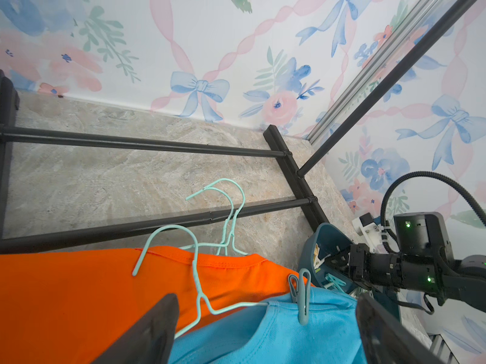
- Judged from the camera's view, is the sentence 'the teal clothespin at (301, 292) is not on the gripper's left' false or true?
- true
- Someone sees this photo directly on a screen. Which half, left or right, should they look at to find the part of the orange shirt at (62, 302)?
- left
